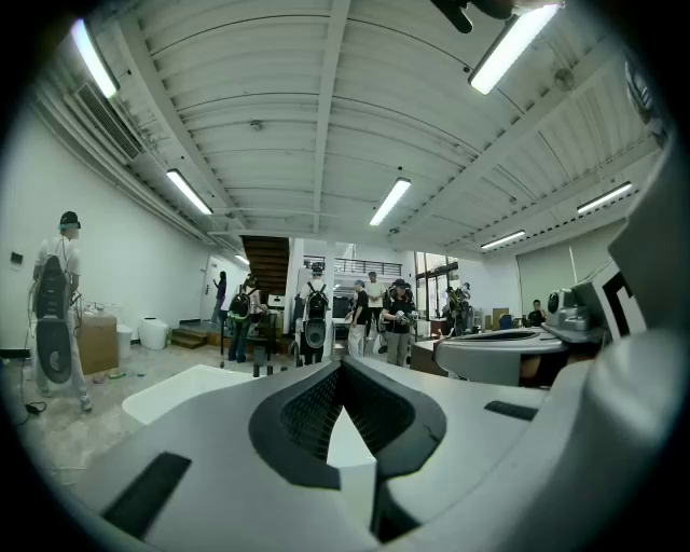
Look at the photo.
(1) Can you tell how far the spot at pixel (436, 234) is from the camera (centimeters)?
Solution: 377.3 cm.
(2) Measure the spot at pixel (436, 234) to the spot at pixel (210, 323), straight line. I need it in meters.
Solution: 6.425 m.
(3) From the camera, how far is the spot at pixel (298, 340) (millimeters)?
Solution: 2738 mm.
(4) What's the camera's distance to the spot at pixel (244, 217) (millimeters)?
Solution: 3124 mm.
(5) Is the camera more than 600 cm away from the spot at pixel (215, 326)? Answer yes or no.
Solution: No.
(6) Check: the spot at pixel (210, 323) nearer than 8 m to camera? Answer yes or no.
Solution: Yes.
